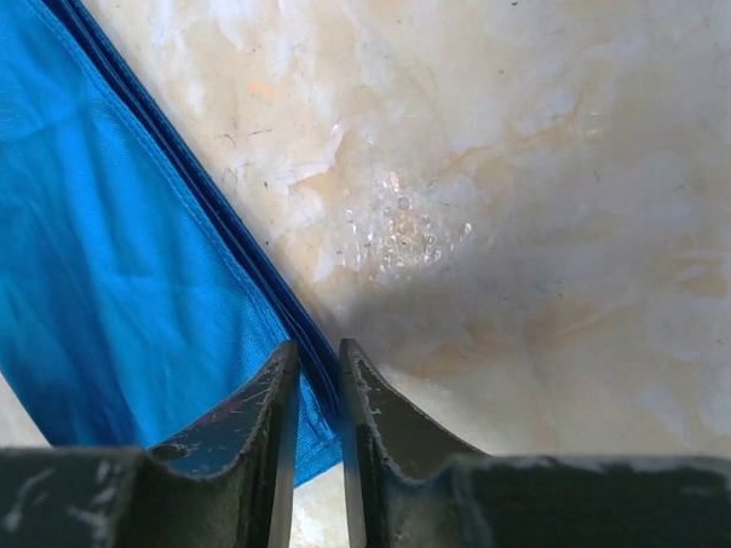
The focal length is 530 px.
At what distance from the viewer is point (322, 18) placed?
126mm

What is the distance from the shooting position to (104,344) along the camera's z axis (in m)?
0.256

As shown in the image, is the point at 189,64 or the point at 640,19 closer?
the point at 640,19

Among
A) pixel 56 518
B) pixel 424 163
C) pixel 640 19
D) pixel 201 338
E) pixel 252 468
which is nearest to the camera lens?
pixel 56 518

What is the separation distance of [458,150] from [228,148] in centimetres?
7.7

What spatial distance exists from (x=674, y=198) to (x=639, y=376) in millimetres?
37

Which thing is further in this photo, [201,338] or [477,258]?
[201,338]

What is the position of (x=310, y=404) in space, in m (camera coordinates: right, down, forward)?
(-0.018, 0.043, 0.171)

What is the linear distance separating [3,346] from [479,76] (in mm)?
348

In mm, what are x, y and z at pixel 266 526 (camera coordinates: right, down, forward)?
(-13, 33, 68)

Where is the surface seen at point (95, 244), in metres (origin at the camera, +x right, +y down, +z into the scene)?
(-0.123, -0.013, 0.229)

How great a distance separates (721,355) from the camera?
10.0cm

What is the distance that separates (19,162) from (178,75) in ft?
0.449

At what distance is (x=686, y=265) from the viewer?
0.099m

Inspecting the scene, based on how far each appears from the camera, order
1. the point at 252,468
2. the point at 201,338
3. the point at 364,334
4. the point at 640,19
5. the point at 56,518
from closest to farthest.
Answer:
the point at 56,518 → the point at 252,468 → the point at 640,19 → the point at 364,334 → the point at 201,338

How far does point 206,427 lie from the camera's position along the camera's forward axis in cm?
8.3

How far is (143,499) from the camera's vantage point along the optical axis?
33mm

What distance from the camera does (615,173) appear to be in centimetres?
10.1

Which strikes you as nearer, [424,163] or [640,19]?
[640,19]

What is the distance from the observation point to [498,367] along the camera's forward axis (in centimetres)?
12.9

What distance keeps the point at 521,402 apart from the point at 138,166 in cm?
15.1

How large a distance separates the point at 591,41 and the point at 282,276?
0.342 ft

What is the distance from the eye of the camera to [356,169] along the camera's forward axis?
135mm
